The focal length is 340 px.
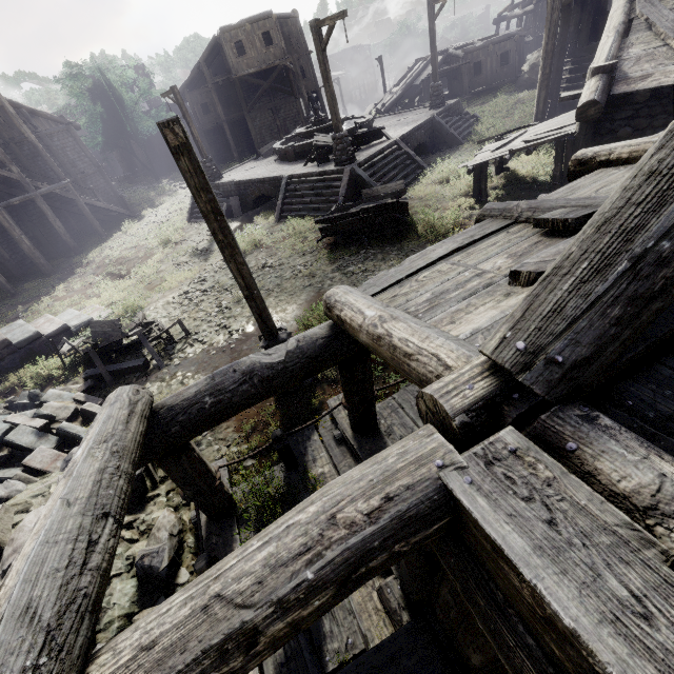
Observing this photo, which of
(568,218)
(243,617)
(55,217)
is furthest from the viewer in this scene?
(55,217)

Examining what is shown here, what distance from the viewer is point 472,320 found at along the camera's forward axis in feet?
7.84

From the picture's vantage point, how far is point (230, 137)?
32.2m

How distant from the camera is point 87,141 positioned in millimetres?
32656

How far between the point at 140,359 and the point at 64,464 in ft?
10.5

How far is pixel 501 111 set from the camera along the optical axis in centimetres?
2188

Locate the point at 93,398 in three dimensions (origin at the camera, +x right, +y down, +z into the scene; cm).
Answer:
(-593, 150, 820)

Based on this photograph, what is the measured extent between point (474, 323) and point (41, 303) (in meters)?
21.0

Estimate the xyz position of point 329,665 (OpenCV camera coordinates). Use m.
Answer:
(-0.08, 3.26, 3.35)

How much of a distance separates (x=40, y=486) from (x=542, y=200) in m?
8.50

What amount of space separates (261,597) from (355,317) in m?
2.06

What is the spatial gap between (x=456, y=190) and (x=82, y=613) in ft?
48.3

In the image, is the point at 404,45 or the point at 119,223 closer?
the point at 119,223

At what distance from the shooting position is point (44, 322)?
39.6ft

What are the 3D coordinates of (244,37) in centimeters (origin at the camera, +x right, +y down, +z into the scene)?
(-739, -2402, 2702)

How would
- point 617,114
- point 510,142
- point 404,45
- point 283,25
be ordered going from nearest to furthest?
point 617,114, point 510,142, point 283,25, point 404,45

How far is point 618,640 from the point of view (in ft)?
2.91

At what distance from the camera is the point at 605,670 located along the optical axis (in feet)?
2.81

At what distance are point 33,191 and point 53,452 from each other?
20.4 meters

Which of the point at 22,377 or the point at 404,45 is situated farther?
the point at 404,45

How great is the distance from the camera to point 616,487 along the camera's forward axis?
1.15 meters

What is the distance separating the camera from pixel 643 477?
3.69 feet

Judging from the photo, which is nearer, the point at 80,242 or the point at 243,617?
the point at 243,617
